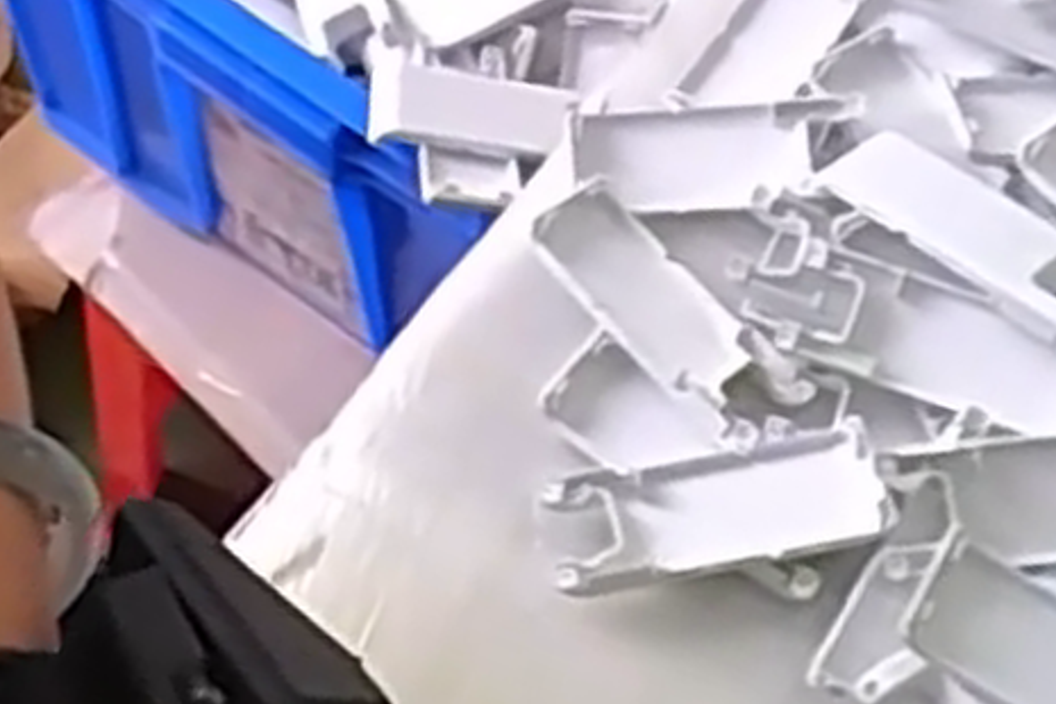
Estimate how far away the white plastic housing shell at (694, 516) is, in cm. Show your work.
Edge pixels: (544, 546), (882, 478)
Physical span ~ 10.8 cm
Apparent span = sqrt((882 - 544)**2 + (546 - 478)**2) = 345 px
Focal length ~ 1740 px
Depth = focal length * physical span / apparent span = 1740 * 10.8 / 345 = 54.5 cm
